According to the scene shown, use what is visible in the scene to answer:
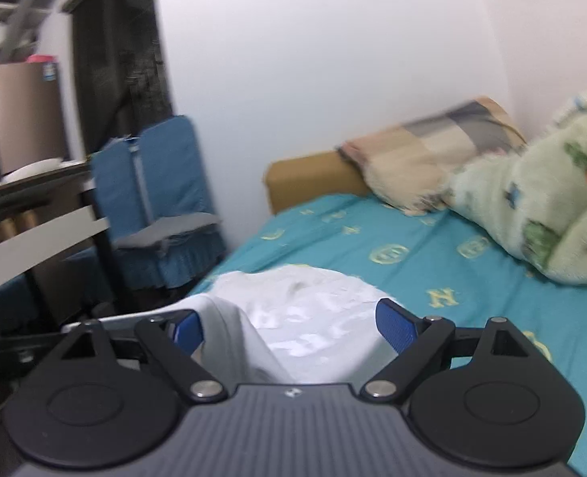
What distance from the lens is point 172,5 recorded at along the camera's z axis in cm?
111.9

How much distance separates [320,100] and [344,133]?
0.17 meters

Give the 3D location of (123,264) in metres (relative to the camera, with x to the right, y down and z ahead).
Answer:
(-0.715, 0.113, 1.111)

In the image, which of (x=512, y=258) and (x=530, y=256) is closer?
(x=530, y=256)

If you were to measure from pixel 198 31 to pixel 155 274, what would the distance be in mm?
1160

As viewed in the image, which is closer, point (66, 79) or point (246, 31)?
point (246, 31)

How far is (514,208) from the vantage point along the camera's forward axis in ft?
1.32

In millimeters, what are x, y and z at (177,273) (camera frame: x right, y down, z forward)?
(-441, 135, 1075)

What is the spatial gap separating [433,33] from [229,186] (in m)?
1.17

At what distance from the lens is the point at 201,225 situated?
1.20m

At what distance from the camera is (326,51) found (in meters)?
1.07

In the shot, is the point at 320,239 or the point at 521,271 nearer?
the point at 521,271

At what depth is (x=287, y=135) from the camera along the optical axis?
1236mm

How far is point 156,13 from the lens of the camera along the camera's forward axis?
1.23 meters

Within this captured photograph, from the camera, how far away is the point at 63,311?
1.38 m

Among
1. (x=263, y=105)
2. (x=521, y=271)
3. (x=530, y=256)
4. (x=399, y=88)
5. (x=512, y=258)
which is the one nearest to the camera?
(x=530, y=256)

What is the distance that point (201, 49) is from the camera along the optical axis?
1187 mm

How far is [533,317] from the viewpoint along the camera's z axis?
0.975 feet

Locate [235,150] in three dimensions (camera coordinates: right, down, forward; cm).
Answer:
(-26.6, -40.7, 132.0)

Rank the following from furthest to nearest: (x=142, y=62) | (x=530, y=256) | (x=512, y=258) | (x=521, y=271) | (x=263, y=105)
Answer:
1. (x=142, y=62)
2. (x=263, y=105)
3. (x=512, y=258)
4. (x=521, y=271)
5. (x=530, y=256)

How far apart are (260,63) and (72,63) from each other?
161.8cm

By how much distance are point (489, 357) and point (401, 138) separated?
3.303ft

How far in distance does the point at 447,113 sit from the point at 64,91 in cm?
237.7
